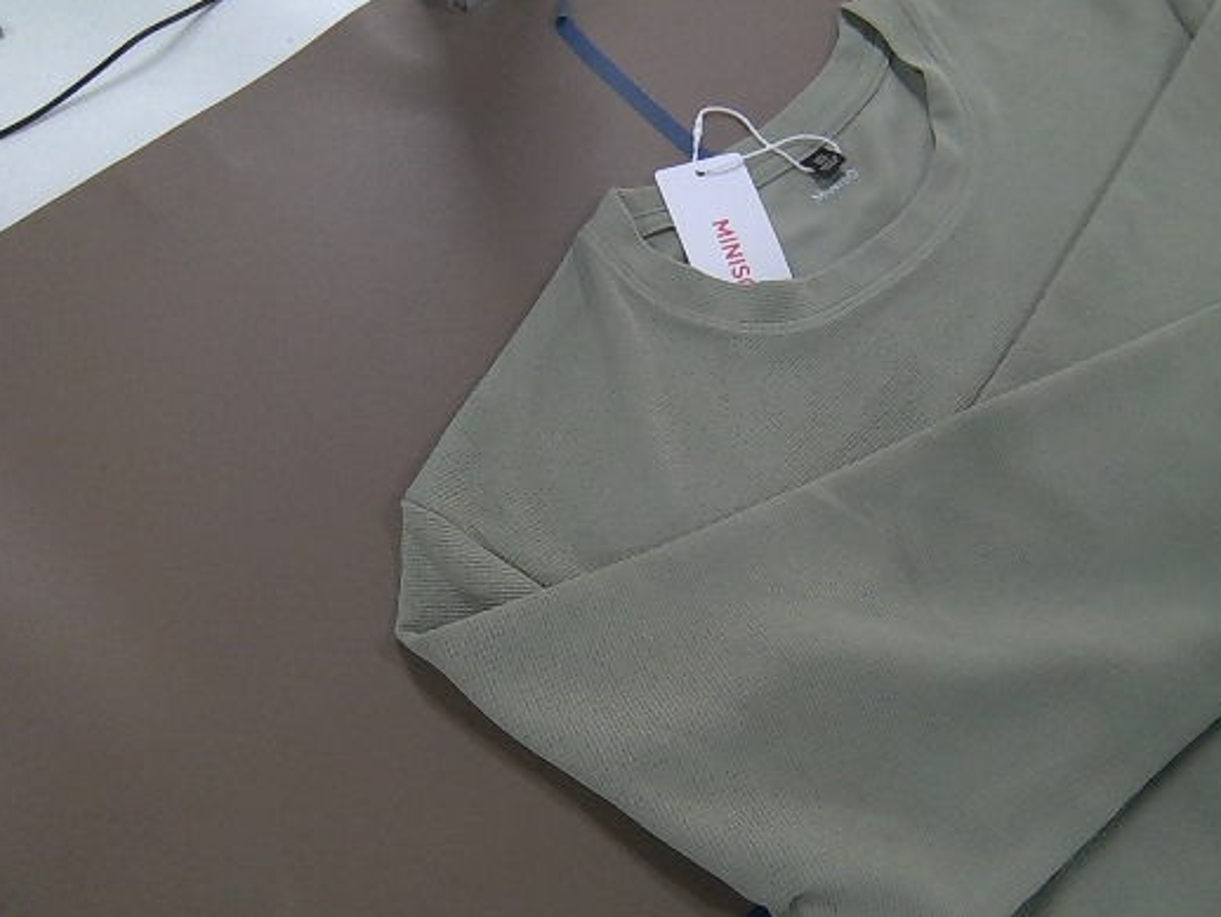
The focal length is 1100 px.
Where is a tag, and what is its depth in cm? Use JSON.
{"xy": [722, 220], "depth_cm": 47.4}
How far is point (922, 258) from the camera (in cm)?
47.8
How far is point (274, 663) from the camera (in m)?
0.389
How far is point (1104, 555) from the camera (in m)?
0.428
